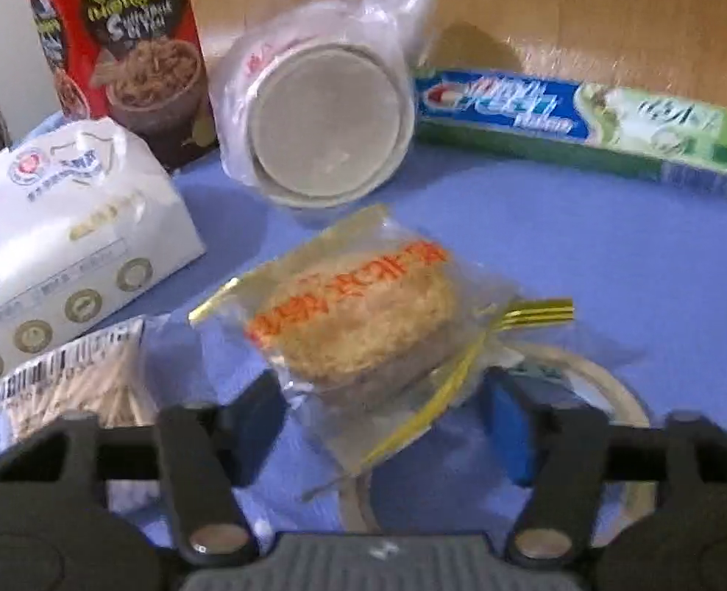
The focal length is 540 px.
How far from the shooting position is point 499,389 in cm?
11.1

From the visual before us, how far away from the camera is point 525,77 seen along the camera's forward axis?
269 mm

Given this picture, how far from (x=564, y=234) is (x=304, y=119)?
0.128 m

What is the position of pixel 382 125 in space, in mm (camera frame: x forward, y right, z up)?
(255, 9, 82)

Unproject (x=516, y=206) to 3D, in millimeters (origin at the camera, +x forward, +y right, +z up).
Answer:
(241, 70, 40)

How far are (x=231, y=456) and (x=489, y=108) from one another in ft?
0.780

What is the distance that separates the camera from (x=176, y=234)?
22.8 cm

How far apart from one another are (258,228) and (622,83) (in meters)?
0.226

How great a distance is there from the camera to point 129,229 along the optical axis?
20.8 cm

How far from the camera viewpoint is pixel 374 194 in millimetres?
267

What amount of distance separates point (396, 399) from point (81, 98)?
10.66 inches

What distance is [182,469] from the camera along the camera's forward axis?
7.5 centimetres

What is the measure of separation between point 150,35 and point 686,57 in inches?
12.34

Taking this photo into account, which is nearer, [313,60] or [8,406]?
[8,406]

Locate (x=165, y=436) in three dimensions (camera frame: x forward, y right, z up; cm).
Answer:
(8.4, -3.2, -2.3)

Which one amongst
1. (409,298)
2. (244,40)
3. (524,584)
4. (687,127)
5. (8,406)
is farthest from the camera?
(244,40)

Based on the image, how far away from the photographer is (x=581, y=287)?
19.5 cm

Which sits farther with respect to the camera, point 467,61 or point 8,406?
point 467,61

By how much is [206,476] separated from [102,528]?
1.9cm

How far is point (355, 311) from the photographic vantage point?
5.08 inches

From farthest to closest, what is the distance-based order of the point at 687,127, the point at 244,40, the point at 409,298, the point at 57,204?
the point at 244,40 → the point at 687,127 → the point at 57,204 → the point at 409,298

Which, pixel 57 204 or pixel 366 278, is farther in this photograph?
pixel 57 204

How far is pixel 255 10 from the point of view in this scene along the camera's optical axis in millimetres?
399
